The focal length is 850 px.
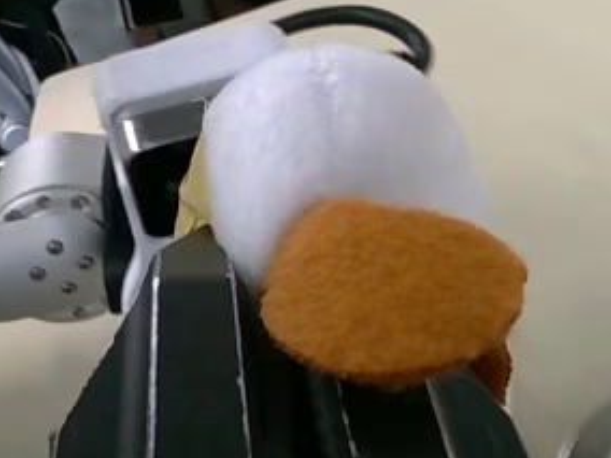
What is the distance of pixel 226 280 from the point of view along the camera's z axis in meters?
0.074

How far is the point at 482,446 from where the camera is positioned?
0.209 ft

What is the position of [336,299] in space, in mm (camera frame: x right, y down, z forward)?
(2, 5, 66)

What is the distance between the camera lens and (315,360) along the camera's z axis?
6.5 cm

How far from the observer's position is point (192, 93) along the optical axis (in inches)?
7.20

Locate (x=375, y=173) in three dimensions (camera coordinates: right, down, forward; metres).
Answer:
(0.006, -0.005, 0.077)

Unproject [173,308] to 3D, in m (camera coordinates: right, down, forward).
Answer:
(-0.011, 0.007, 0.069)

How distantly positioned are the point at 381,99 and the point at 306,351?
0.028 meters

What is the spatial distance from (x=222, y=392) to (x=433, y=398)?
0.016 metres

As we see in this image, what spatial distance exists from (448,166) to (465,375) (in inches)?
0.84

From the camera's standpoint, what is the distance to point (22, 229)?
27.1 centimetres

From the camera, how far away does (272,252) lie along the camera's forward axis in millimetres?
76

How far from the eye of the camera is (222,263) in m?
0.077

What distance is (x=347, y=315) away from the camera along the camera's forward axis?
0.065m

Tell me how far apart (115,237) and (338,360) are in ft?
0.717

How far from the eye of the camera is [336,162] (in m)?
0.077
